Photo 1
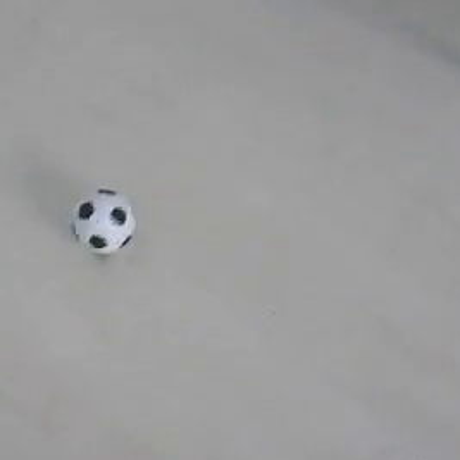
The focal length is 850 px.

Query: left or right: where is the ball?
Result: Left
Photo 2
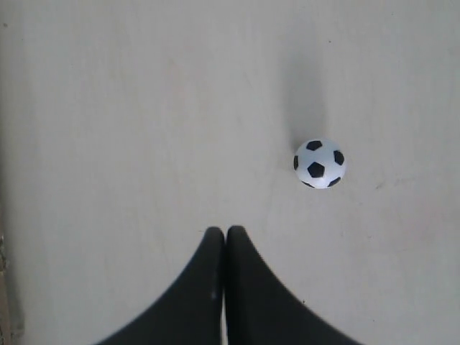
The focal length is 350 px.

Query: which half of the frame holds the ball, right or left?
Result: Right
